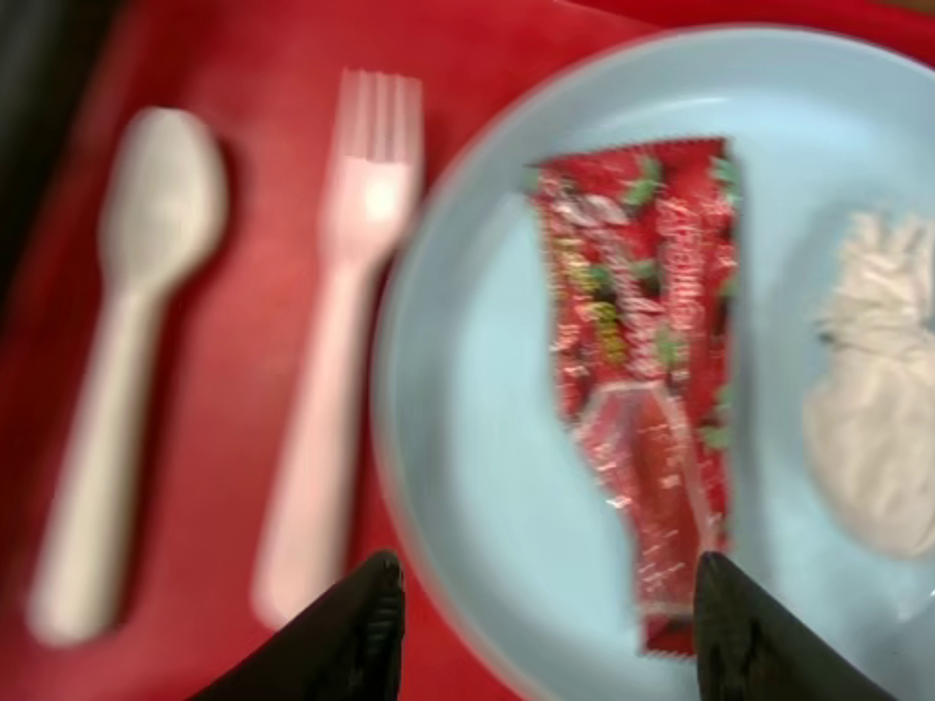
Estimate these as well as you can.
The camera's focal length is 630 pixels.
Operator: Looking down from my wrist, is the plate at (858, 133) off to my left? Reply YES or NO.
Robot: NO
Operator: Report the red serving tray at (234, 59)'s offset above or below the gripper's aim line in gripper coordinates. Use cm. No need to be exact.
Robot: up 7
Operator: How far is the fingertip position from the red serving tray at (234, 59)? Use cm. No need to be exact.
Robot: 19
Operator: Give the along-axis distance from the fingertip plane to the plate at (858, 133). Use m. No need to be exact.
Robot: 0.10
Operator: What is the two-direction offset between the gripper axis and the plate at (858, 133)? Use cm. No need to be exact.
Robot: right 8; up 5
